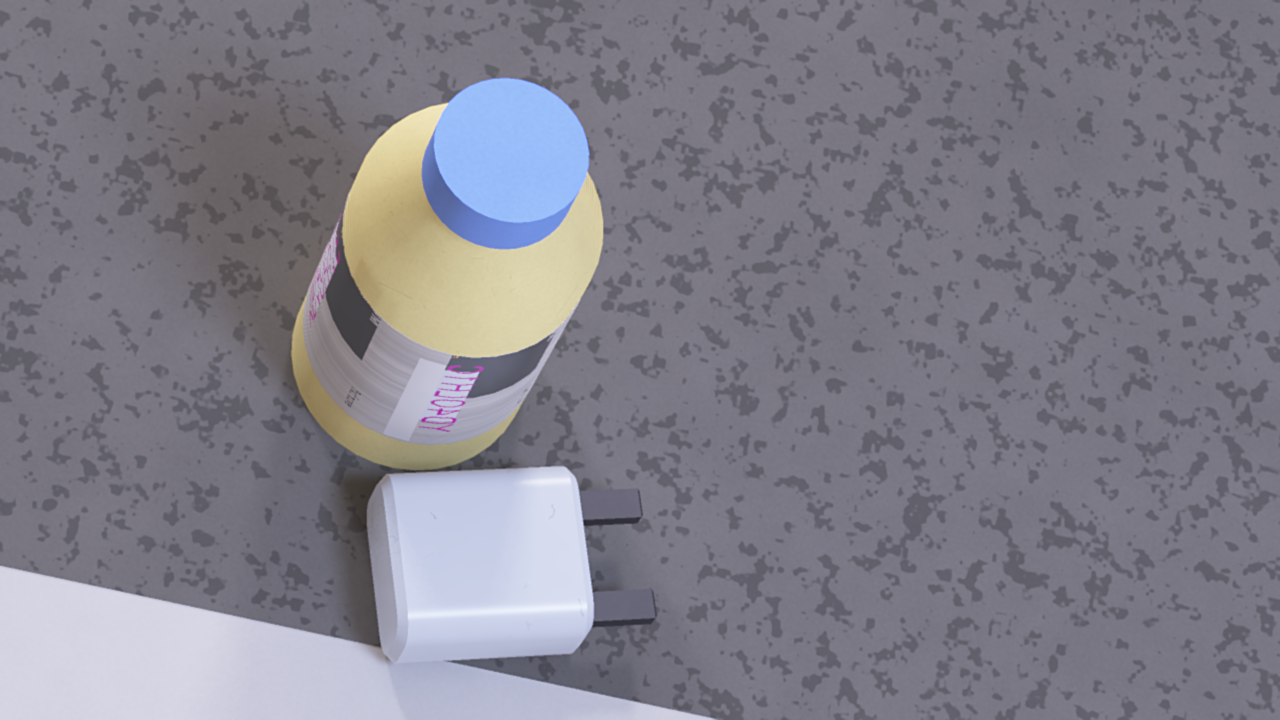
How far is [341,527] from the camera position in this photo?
1.00 meters

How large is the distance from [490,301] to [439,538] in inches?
2.54

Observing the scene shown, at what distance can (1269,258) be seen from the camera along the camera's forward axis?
1.07 meters

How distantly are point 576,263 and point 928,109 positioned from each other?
0.15 metres

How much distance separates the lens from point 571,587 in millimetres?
980

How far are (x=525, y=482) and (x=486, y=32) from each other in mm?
114

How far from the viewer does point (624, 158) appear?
1.04 m

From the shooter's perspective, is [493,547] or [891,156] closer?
[493,547]

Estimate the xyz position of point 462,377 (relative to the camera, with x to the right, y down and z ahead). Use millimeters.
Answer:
(-35, 3, 959)

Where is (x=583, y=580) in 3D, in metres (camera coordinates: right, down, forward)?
(-0.011, 0.045, 0.981)

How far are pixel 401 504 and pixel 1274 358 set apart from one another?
0.680 feet

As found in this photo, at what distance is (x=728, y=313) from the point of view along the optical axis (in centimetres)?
103.7

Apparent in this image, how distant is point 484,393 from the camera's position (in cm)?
97.1

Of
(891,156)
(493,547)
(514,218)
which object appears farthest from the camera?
(891,156)

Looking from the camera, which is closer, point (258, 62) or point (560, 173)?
point (560, 173)

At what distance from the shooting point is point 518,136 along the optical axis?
922 millimetres

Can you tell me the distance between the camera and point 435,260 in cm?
93.1
